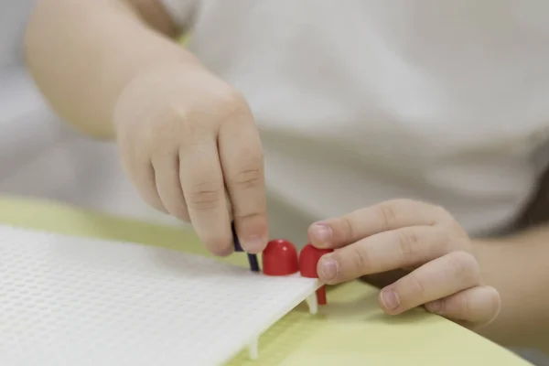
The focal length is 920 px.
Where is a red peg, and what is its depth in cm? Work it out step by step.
Position in the image: (311, 267)
Edge pixels: (308, 244), (320, 304)
Apparent size = sqrt((320 - 308)^2 + (304 - 244)^2) = 61 px
Real size ≈ 2.2 cm
Depth = focal length * real size / apparent size = 920 * 2.2 / 61 = 33.2 cm
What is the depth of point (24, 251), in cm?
35.7
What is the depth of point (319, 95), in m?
0.454
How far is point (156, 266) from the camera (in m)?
0.346
